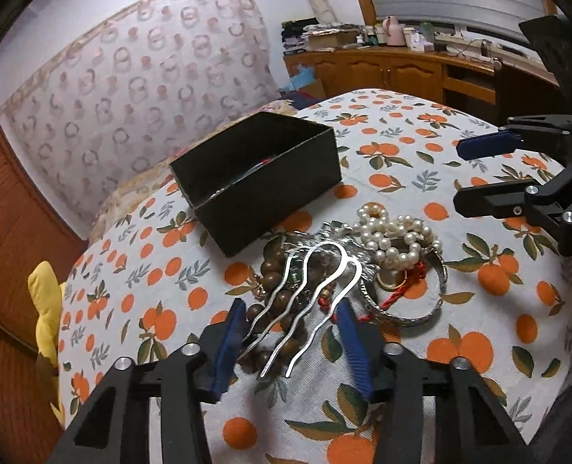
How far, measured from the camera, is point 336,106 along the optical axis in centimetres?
37.0

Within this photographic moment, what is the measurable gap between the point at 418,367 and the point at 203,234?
0.212m

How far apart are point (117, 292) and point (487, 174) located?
41.7 centimetres

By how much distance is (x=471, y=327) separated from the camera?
102mm

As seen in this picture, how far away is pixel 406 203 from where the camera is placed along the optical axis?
0.181m

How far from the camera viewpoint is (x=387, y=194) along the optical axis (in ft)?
0.638

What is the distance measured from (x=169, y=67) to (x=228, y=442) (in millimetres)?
2171

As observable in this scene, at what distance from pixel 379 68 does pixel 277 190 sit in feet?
5.069

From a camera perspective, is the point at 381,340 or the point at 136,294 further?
the point at 136,294

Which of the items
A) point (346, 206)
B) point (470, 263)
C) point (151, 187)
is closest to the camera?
point (470, 263)

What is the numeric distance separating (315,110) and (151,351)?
411 millimetres

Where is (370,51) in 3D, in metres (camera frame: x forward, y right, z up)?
(1.132, 0.527, 1.168)

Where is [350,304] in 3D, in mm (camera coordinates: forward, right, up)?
(103, 30, -33)

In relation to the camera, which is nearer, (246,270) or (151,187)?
(246,270)

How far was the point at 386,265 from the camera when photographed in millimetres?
133

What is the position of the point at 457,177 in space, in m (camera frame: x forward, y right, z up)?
(0.184, 0.166, 0.055)

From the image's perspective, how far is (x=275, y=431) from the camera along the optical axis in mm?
97

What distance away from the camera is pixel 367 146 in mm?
254

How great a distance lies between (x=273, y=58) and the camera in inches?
71.37

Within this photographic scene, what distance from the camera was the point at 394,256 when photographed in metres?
0.130

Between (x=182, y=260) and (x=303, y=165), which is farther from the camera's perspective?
(x=182, y=260)

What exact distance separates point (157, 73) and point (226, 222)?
2025mm

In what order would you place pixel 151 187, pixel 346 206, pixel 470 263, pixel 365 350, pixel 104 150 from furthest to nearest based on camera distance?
pixel 104 150
pixel 151 187
pixel 346 206
pixel 470 263
pixel 365 350
